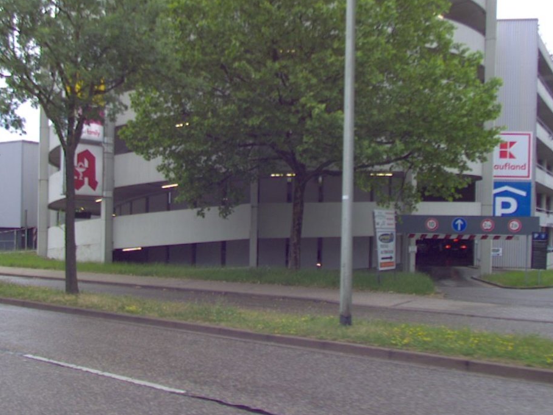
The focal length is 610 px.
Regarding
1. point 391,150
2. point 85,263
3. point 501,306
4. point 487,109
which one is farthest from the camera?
point 85,263

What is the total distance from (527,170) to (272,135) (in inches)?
1033

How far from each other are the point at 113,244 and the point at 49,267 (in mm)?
3127

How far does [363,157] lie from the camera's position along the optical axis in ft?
55.5

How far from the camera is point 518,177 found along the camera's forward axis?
134 ft

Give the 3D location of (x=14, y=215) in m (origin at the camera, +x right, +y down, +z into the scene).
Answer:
(-21.44, 0.64, 47.89)

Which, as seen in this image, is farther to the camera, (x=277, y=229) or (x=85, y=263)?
(x=85, y=263)

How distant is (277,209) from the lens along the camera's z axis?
26.8 meters

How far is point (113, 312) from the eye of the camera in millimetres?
11928

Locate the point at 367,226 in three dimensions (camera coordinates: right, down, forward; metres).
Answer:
(3.98, 0.82, 27.79)

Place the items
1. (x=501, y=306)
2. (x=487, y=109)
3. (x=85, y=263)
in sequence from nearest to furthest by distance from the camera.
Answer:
1. (x=501, y=306)
2. (x=487, y=109)
3. (x=85, y=263)

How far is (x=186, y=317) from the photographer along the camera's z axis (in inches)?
436

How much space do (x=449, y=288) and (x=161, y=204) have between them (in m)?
17.0

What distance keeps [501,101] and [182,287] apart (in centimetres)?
1104

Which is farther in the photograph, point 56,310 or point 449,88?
point 449,88

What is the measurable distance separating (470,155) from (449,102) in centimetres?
164

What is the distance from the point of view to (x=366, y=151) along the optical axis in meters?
16.7

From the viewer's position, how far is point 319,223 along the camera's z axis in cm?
2714

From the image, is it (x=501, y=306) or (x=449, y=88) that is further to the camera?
(x=449, y=88)

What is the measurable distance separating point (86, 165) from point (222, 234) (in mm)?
7034

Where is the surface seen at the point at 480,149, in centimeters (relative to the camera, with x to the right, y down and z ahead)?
(587, -164, 1850)

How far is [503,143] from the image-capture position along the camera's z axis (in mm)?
21767

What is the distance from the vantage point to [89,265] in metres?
26.6
